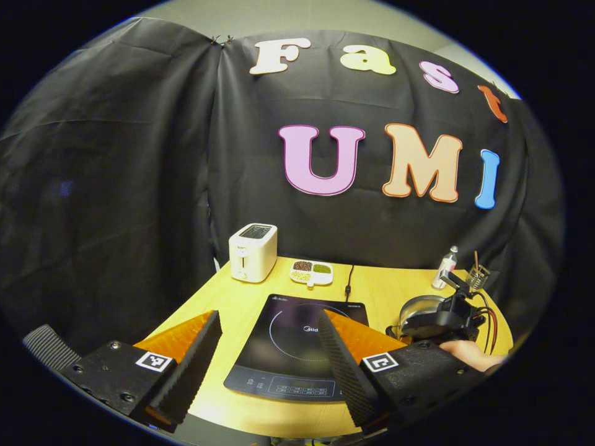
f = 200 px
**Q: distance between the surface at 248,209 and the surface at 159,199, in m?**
0.369 m

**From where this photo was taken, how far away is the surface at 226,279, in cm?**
62.1 cm

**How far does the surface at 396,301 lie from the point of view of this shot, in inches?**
21.1 in

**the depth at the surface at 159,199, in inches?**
22.3 in

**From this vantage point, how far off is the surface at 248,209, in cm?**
81.7 cm

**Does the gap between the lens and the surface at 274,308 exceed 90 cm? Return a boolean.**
false

